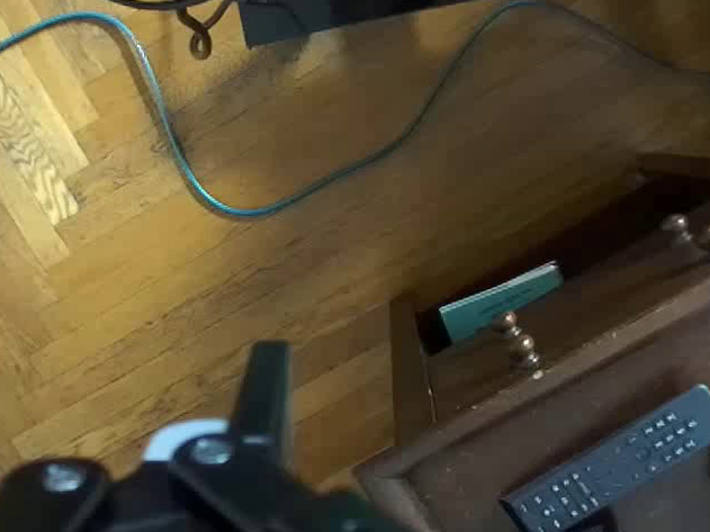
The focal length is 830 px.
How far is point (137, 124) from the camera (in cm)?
131.9
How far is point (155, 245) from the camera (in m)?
1.358
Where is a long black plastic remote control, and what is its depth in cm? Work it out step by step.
Pixel: (555, 502)
Endpoints: (603, 441), (632, 491)
Size in the image = √((632 - 603)² + (491 - 441)²) = 58 px
True size ≈ 4.3 cm
Depth = focal length · true size / size in the image = 830 · 4.3 / 58 = 61.5 cm
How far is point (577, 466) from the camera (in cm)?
63.3
